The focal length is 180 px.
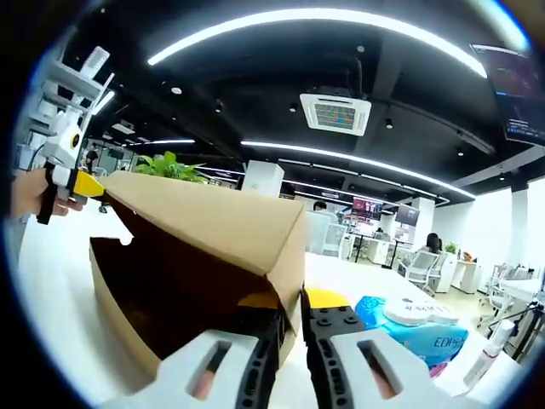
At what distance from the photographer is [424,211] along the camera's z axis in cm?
469.4

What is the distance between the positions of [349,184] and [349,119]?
3.115 metres

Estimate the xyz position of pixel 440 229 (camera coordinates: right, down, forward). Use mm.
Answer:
(5151, 729, 4340)

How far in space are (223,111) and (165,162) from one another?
3160 millimetres

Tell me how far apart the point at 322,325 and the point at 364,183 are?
18.536ft

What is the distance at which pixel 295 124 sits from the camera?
10.826 ft

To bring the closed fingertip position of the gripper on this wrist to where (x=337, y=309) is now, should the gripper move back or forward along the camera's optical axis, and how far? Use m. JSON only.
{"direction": "back", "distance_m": 0.051}

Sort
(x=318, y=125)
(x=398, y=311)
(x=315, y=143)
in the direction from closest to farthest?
(x=398, y=311), (x=318, y=125), (x=315, y=143)

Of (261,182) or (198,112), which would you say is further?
(261,182)

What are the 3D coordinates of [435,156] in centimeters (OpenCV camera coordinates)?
(321.5, -111.6, 277.0)

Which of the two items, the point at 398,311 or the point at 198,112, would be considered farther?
the point at 198,112

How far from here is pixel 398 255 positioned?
316.3cm

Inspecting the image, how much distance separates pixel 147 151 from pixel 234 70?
186.53 inches

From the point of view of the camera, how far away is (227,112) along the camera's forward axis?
123.97 inches

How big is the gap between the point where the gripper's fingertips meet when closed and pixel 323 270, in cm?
61.2

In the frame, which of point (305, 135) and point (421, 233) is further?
point (421, 233)

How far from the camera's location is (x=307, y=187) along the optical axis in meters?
5.335

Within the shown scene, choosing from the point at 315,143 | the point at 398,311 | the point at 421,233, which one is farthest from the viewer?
the point at 421,233

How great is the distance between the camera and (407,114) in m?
2.093

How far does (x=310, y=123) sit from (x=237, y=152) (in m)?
2.932

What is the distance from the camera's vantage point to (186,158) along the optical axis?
5004 millimetres

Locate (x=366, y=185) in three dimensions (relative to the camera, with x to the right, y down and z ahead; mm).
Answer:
(2489, -706, 5208)

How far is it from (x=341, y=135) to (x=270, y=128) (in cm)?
150.8

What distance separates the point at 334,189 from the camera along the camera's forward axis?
5.186 metres

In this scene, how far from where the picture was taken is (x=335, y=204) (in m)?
5.133

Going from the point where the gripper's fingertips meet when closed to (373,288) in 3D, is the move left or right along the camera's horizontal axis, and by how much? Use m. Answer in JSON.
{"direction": "right", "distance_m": 0.297}

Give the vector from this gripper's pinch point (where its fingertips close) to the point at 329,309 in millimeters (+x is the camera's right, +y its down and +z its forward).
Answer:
(10, -5, -51)
